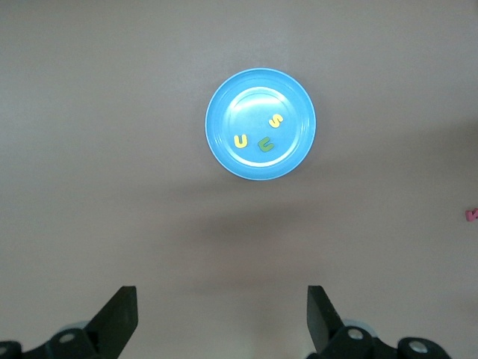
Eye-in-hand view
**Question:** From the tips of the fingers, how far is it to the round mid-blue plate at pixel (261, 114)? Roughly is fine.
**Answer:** Around 16 inches, I'd say.

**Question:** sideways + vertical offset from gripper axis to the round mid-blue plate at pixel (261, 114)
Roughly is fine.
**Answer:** Go 2 inches right and 6 inches up.

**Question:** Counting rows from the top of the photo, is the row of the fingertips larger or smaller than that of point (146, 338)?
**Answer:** The row number is smaller for the fingertips.

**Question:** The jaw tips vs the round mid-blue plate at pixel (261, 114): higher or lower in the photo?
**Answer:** In the photo, the jaw tips appear lower than the round mid-blue plate at pixel (261, 114).

